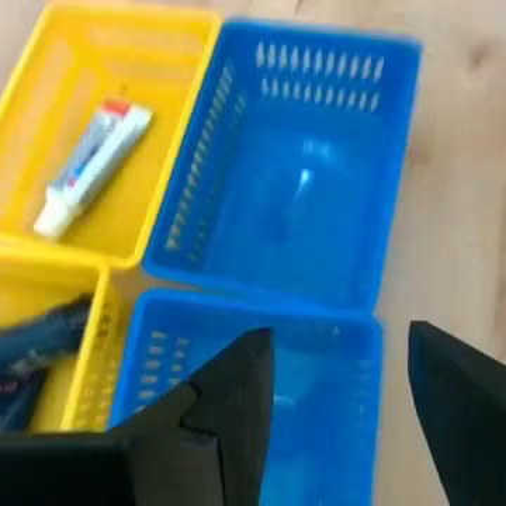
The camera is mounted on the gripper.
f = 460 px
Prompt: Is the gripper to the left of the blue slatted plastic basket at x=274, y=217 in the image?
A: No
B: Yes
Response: A

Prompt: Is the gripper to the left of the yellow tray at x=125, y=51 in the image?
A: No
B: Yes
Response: A

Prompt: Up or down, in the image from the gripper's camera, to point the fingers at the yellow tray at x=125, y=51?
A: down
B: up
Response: B

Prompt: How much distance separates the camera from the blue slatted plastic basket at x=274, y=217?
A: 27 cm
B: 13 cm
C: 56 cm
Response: A

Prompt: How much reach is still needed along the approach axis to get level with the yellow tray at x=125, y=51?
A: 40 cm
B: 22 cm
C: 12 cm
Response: B

